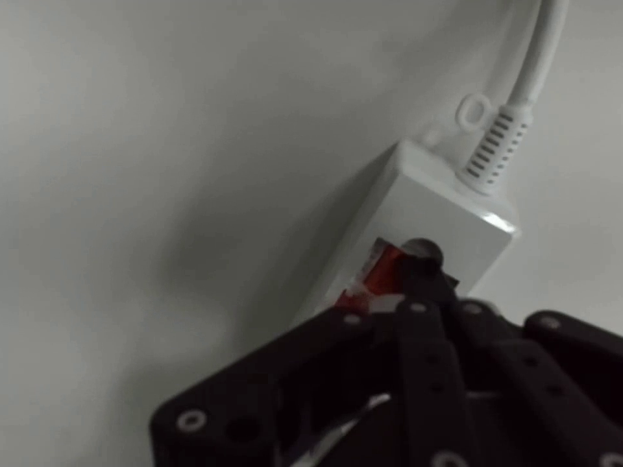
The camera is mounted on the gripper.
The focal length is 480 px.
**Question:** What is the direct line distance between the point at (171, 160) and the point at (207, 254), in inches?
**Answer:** 1.9

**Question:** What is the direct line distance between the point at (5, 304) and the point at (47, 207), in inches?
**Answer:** 3.0

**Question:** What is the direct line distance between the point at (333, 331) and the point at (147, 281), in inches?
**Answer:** 6.4

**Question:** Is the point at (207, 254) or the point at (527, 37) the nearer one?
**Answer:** point at (527, 37)

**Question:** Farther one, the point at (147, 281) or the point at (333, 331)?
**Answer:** point at (147, 281)

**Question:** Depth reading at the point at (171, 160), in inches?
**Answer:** 8.6

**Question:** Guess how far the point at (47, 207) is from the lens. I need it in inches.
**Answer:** 9.6

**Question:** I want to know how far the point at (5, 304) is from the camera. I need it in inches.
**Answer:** 10.9

